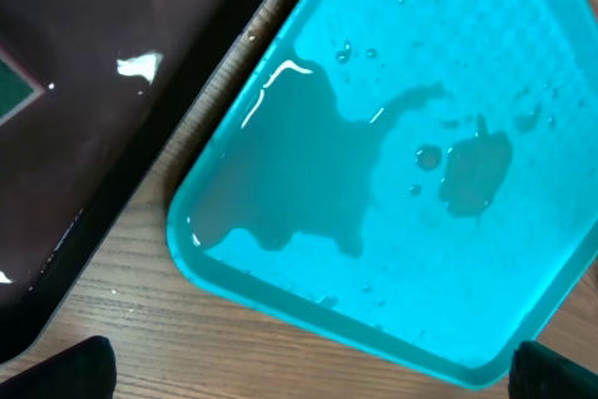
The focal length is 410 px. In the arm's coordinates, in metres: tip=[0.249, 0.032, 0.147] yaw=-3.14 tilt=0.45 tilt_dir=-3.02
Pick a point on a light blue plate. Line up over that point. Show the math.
Light blue plate: at (409, 192)
Where the gripper would land: (190, 177)
Offset right in the picture ≈ 0.155 m
Offset up in the picture ≈ -0.033 m
Picture right, in the arm's axes = (cos(yaw), sin(yaw)) = (cos(-3.14), sin(-3.14)) = (-1.000, -0.002)
Picture up, in the arm's axes = (-sin(yaw), cos(yaw)) = (0.002, -1.000)
Move = offset right · picture right + offset up · picture up = 0.155 · (-1.000, -0.002) + (-0.033) · (0.002, -1.000) = (-0.155, 0.033) m
Target = tip + move = (0.249, 0.032) + (-0.155, 0.033) = (0.094, 0.065) m
Length of the move = √((-0.155)² + 0.033²) = 0.158 m
Lined up before moving (within 0.02 m)? 0.158 ≥ 0.02, so no
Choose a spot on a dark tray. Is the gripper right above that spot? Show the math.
Dark tray: at (16, 208)
Where the gripper would land: (190, 177)
Offset right in the picture ≈ -0.082 m
Offset up in the picture ≈ -0.007 m
Picture right, in the arm's axes = (cos(yaw), sin(yaw)) = (cos(-3.14), sin(-3.14)) = (-1.000, -0.002)
Picture up, in the arm's axes = (-sin(yaw), cos(yaw)) = (0.002, -1.000)
Move = offset right · picture right + offset up · picture up = -0.082 · (-1.000, -0.002) + (-0.007) · (0.002, -1.000) = (0.082, 0.007) m
Target = tip + move = (0.249, 0.032) + (0.082, 0.007) = (0.331, 0.039) m
Length of the move = √(0.082² + 0.007²) = 0.082 m
Lined up (within 0.02 m)? 0.082 ≥ 0.02, so no
